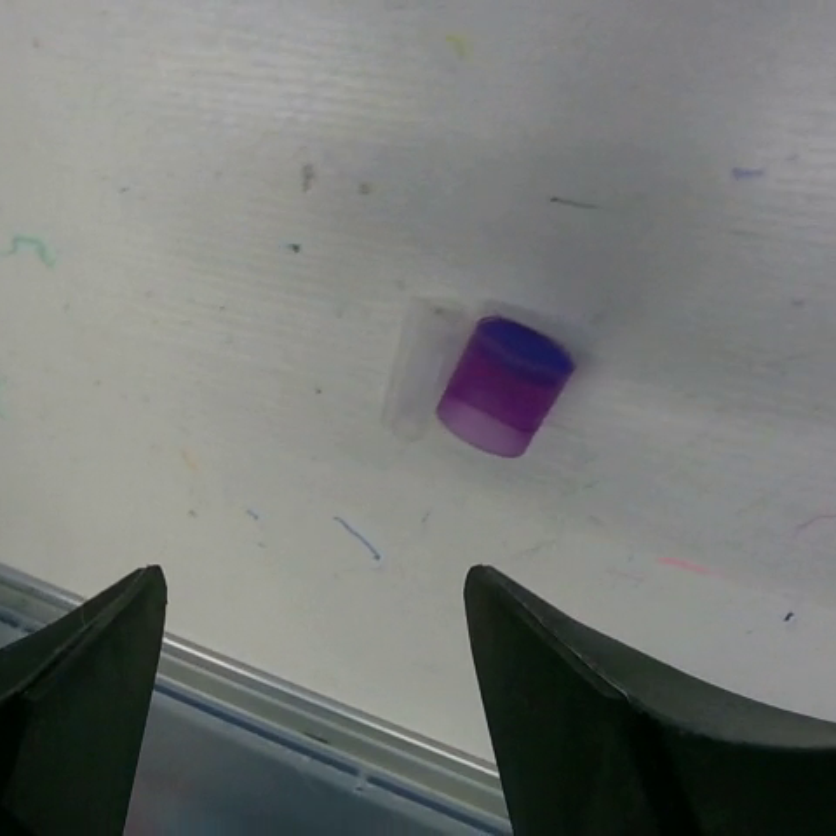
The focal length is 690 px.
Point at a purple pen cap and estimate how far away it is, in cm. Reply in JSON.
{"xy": [512, 370], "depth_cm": 16.7}
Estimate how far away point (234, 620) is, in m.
0.336
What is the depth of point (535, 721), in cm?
10.3
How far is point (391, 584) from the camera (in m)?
0.266
